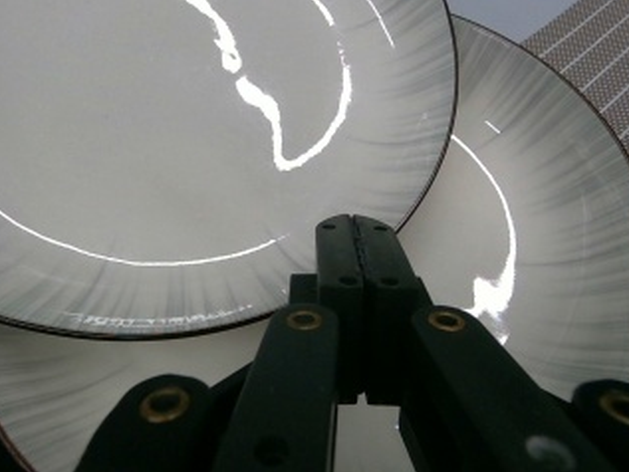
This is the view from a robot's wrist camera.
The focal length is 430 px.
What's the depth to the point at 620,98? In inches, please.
7.4 inches
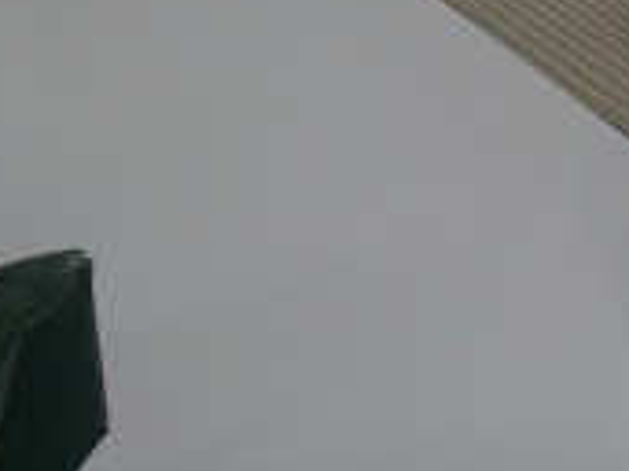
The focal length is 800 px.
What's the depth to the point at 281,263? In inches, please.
10.3 inches
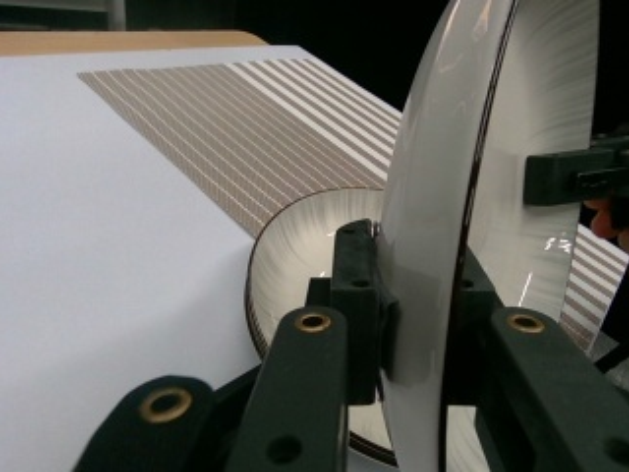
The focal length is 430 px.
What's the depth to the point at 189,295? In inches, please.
9.7 inches
